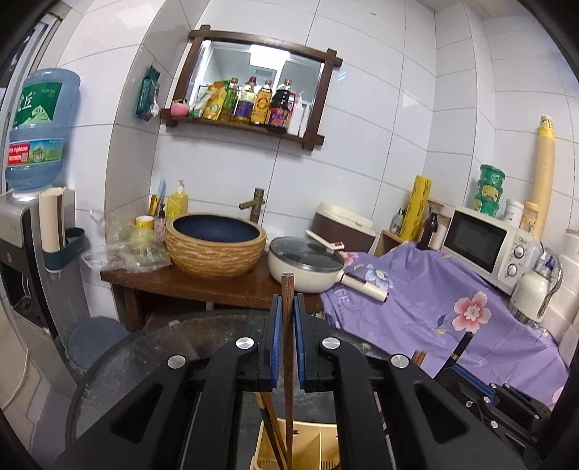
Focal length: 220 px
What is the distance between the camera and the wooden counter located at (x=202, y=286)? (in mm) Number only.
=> 666
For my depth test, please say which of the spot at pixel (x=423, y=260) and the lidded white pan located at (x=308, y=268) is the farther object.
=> spot at pixel (x=423, y=260)
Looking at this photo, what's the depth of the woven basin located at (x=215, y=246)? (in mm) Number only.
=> 639
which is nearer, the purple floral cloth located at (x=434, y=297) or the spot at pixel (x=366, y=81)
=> purple floral cloth located at (x=434, y=297)
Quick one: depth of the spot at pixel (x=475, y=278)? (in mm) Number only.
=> 647
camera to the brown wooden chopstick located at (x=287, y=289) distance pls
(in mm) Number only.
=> 121
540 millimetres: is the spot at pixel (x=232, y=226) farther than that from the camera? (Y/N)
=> Y
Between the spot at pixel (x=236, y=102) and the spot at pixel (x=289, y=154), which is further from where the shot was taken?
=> spot at pixel (x=289, y=154)
